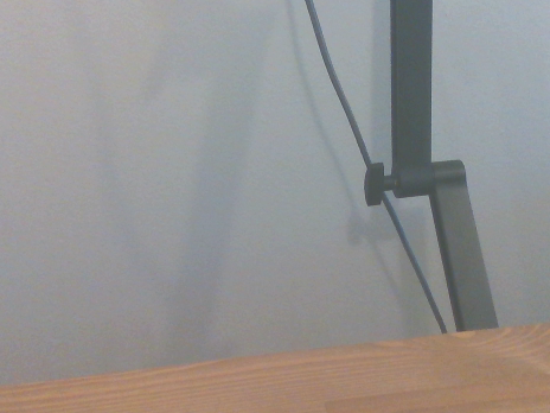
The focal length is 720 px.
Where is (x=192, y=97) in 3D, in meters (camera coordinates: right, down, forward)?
(-0.074, -0.098, 0.647)

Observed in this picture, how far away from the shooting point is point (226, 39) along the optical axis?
0.624 meters

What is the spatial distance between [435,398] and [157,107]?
14.77 inches

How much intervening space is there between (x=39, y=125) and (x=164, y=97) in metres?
0.112

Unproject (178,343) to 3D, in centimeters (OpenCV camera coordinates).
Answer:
(-10.5, 14.9, 78.4)

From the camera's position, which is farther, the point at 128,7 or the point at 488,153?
the point at 488,153

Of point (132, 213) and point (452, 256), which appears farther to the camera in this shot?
point (132, 213)

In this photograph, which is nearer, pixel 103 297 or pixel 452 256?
pixel 452 256

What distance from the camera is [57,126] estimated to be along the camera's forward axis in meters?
0.647

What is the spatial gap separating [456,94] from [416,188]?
0.603 ft

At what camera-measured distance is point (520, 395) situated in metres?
0.392

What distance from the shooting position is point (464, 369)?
16.04 inches

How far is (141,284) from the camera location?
0.740 metres

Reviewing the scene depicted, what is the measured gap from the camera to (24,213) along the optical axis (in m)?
0.686

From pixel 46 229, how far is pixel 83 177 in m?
0.068

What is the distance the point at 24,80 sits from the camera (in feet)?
2.048

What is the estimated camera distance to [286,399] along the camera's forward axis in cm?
39.2

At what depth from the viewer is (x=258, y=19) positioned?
619 millimetres

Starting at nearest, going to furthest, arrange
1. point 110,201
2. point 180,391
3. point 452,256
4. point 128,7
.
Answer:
point 180,391, point 452,256, point 128,7, point 110,201

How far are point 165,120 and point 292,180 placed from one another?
13.5 cm

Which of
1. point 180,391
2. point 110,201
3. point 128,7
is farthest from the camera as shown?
point 110,201

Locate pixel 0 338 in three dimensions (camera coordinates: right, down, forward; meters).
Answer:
(-0.282, 0.136, 0.754)

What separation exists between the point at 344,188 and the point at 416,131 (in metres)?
0.181
